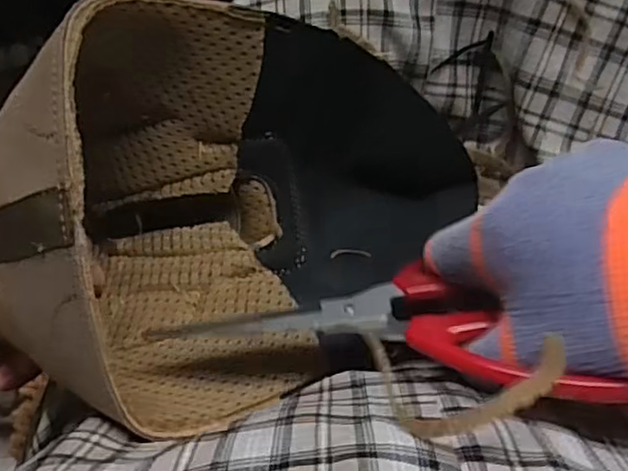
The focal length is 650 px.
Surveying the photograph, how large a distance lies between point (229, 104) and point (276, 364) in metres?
0.11

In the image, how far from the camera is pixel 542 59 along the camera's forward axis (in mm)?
324

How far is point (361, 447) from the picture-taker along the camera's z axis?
0.18 m

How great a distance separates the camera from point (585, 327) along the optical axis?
0.656 feet

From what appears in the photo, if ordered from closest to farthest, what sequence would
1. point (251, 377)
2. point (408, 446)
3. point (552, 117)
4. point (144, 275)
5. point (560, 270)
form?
point (408, 446), point (560, 270), point (251, 377), point (144, 275), point (552, 117)

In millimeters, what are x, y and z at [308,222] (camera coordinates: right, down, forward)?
(-3, -6, 303)

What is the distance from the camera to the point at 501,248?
0.710 ft

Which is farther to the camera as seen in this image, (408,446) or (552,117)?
(552,117)

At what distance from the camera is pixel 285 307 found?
0.918ft

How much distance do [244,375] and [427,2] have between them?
7.99 inches

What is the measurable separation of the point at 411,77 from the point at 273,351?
16.1 cm

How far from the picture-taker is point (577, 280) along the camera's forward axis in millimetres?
201

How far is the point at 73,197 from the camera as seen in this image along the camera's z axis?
20.9cm

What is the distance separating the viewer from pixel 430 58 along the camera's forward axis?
1.093 ft

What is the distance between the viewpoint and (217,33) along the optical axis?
26.2 centimetres

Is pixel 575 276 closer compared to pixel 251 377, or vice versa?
pixel 575 276

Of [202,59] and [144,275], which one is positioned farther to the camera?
[144,275]

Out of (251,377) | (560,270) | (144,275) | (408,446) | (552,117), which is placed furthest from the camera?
(552,117)

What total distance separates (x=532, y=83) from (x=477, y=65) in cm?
3.3

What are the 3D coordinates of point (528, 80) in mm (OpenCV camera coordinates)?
(108, -78, 328)

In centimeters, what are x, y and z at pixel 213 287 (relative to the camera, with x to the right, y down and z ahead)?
(-4.5, 2.3, 28.9)

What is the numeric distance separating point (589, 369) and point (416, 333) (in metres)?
0.06

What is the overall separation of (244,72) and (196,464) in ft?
0.53
